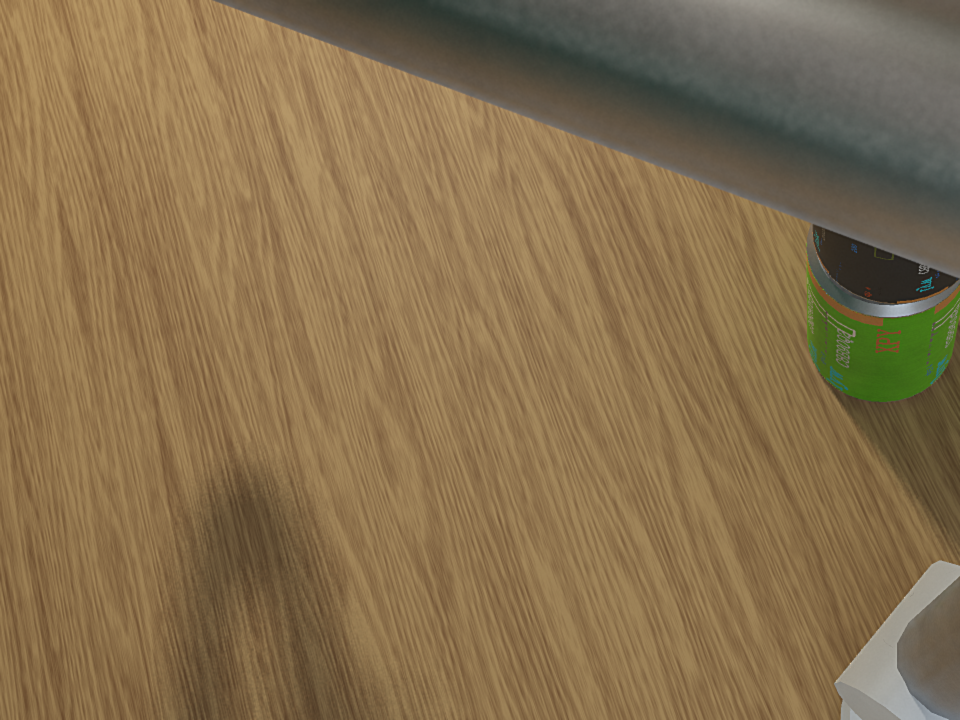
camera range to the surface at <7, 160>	97 cm
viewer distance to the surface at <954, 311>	73 cm
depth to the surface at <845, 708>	71 cm
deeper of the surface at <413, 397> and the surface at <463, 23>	the surface at <413, 397>
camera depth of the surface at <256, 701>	80 cm
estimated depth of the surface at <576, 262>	86 cm
